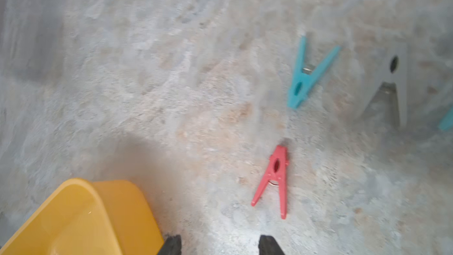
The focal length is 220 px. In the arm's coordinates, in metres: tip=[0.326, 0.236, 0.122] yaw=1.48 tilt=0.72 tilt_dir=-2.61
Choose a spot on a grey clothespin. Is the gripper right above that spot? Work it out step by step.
Grey clothespin: pixel (390, 77)
Where the gripper would land: (278, 192)
Offset right in the picture ≈ 0.082 m
Offset up in the picture ≈ 0.084 m
Picture right, in the arm's axes = (cos(yaw), sin(yaw)) = (cos(1.48), sin(1.48)) = (0.091, 0.996)
Picture up, in the arm's axes = (-sin(yaw), cos(yaw)) = (-0.996, 0.091)
Move = offset right × picture right + offset up × picture up = 0.082 × (0.091, 0.996) + 0.084 × (-0.996, 0.091) = (-0.076, 0.089) m
Target = tip + move = (0.326, 0.236) + (-0.076, 0.089) = (0.250, 0.325) m
Length of the move = √((-0.076)² + 0.089²) = 0.117 m
Lined up (within 0.02 m)? 0.117 ≥ 0.02, so no
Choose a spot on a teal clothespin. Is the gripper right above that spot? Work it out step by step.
Teal clothespin: pixel (303, 80)
Where the gripper would land: (278, 192)
Offset right in the picture ≈ 0.024 m
Offset up in the picture ≈ 0.088 m
Picture right, in the arm's axes = (cos(yaw), sin(yaw)) = (cos(1.48), sin(1.48)) = (0.091, 0.996)
Picture up, in the arm's axes = (-sin(yaw), cos(yaw)) = (-0.996, 0.091)
Move = offset right × picture right + offset up × picture up = 0.024 × (0.091, 0.996) + 0.088 × (-0.996, 0.091) = (-0.085, 0.032) m
Target = tip + move = (0.326, 0.236) + (-0.085, 0.032) = (0.241, 0.268) m
Length of the move = √((-0.085)² + 0.032²) = 0.091 m
Lined up (within 0.02 m)? 0.091 ≥ 0.02, so no
